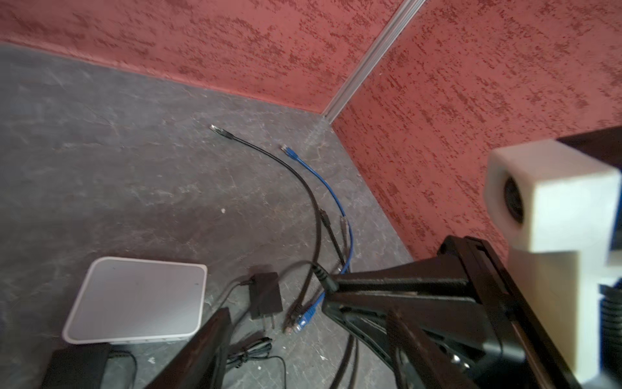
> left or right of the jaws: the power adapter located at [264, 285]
Left.
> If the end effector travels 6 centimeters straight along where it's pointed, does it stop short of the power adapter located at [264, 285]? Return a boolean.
True
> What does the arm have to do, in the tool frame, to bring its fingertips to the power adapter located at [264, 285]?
Left 5.6 centimeters; down 14.5 centimeters; forward 14.8 centimeters.
